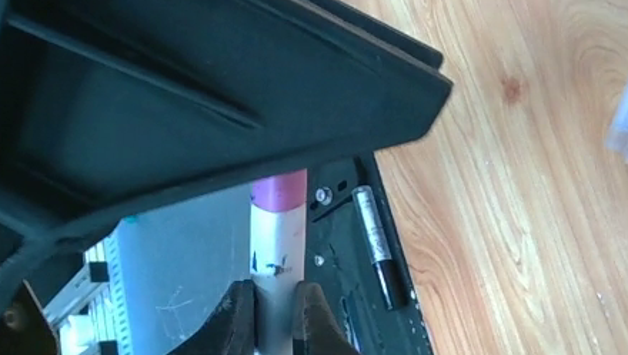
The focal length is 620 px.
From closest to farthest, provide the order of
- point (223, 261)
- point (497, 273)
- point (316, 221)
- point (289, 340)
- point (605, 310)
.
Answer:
1. point (289, 340)
2. point (605, 310)
3. point (497, 273)
4. point (316, 221)
5. point (223, 261)

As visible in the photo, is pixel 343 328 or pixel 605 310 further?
pixel 343 328

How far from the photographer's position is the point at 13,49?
0.111 metres

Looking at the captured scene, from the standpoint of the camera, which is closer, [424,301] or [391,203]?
[424,301]

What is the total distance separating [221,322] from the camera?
10.9cm

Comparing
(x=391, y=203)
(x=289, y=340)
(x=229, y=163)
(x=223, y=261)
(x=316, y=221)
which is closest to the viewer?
(x=289, y=340)

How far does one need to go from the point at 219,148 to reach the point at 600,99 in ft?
0.865

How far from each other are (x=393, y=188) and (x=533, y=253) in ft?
0.380

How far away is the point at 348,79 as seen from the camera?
116mm

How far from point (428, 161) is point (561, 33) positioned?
4.46 inches

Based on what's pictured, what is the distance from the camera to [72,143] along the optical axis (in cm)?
12.4

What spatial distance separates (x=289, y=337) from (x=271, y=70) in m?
0.050

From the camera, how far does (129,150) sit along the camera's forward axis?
0.124m

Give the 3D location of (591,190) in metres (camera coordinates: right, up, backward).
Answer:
(0.145, -0.007, -0.322)

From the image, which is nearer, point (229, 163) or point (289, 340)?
point (289, 340)

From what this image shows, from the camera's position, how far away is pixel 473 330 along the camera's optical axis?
1.215 ft

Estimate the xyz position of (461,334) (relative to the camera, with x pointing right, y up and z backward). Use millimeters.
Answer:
(91, -97, -376)

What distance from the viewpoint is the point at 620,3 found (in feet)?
1.046

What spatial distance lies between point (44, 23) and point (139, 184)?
0.035 meters

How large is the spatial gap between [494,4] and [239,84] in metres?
0.301

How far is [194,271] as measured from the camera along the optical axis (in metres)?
0.640

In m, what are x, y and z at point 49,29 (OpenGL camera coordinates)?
(-0.047, 0.026, -0.109)

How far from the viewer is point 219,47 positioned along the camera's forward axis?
0.117 metres
